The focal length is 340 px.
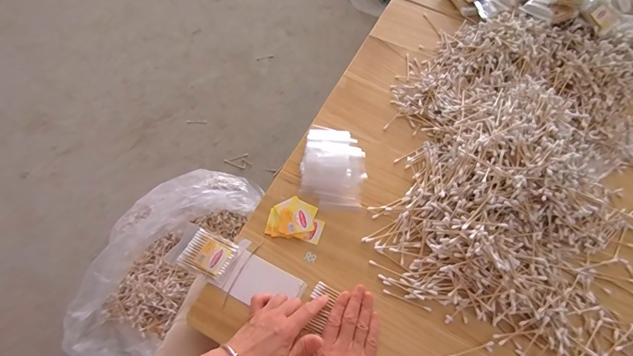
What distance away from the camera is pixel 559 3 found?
0.622 meters

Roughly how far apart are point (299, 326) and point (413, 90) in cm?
44.2

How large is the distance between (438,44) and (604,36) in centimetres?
30.1

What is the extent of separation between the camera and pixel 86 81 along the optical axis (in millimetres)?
1274

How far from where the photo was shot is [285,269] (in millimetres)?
496

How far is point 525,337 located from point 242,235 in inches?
16.10

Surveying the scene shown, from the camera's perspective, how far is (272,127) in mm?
1184

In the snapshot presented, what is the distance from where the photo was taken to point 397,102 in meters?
0.612

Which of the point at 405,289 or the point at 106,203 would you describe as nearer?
the point at 405,289

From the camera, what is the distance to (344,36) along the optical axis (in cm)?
139.3

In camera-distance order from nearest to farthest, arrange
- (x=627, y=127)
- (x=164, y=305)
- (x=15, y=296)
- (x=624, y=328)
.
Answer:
(x=624, y=328), (x=627, y=127), (x=164, y=305), (x=15, y=296)

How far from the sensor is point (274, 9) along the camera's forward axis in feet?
4.757

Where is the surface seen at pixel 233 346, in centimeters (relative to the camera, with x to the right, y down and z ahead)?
(-9.5, 19.6, 41.1)

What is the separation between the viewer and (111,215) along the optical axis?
1.099 meters

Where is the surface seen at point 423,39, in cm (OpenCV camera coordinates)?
(22.0, -28.2, 68.4)

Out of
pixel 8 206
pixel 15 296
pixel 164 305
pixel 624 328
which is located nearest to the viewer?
pixel 624 328

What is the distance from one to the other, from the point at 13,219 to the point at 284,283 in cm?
112.9

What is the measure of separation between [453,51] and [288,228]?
18.30 inches

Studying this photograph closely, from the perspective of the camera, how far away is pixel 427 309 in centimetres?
46.6

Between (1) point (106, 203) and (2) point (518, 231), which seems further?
(1) point (106, 203)

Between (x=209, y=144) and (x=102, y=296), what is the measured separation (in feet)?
1.734

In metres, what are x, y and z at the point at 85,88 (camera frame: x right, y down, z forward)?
(-0.834, -0.327, 1.272)

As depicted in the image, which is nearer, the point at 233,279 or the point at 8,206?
the point at 233,279
